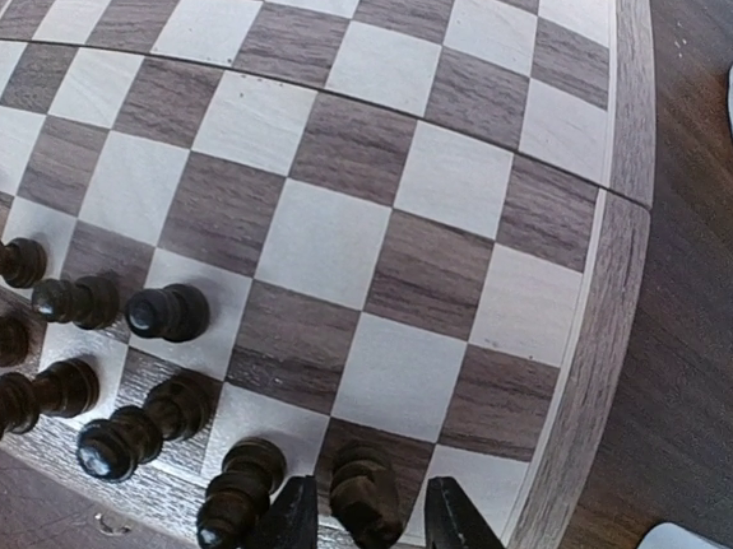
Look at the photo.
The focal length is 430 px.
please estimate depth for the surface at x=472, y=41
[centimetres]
Maybe 12.5 cm.
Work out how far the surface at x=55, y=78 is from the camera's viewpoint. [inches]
Close to 4.5 in.
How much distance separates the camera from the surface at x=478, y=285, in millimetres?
Approximately 118 mm.
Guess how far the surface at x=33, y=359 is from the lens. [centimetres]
The depth is 10.7 cm.
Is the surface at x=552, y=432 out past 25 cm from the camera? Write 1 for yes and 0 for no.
0
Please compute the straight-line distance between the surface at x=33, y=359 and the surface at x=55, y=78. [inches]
About 3.8 in apart.
